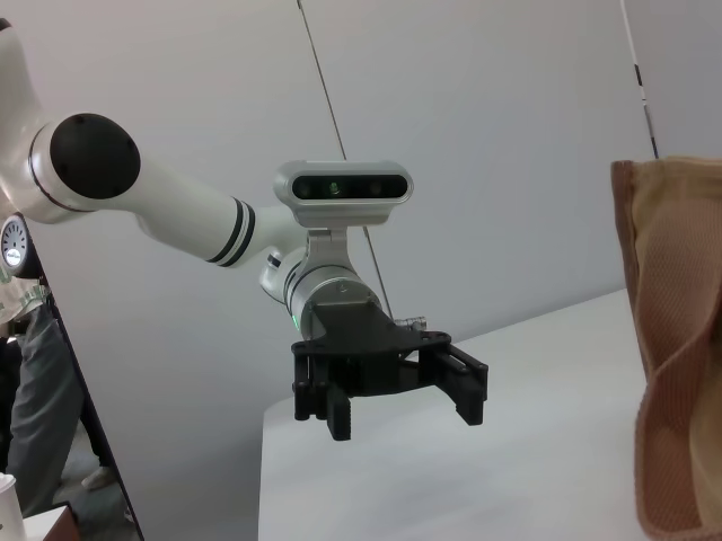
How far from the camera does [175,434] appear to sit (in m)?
0.910

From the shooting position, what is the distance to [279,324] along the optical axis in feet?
2.980

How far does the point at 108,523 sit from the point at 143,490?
4.484ft

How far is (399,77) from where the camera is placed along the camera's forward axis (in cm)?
88.6

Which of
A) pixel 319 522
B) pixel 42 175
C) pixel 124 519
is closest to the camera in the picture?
pixel 42 175

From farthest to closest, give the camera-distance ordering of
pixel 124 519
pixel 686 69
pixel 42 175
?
pixel 124 519 > pixel 686 69 > pixel 42 175

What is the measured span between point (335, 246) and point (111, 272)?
0.453 metres

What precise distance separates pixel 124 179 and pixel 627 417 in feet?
1.477

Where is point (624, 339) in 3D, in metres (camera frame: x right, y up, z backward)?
(0.282, -0.076, -0.761)

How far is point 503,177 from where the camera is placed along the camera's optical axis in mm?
919

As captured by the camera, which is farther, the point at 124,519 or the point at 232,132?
the point at 124,519

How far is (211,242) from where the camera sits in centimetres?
55.5

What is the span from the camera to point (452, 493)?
1.806 feet

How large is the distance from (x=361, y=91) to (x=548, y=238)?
32.1cm

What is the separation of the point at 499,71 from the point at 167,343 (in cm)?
56.1

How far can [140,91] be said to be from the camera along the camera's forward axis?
849 millimetres

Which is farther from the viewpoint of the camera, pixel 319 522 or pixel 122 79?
pixel 122 79

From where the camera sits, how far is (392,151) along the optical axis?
35.30 inches

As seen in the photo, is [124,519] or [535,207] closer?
[535,207]

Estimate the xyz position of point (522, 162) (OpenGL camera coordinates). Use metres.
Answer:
(0.206, 0.146, -0.920)

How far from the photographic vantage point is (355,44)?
87.4cm

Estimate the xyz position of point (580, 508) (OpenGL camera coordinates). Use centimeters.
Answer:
(14.8, -16.7, -48.3)

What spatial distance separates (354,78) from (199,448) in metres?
0.529
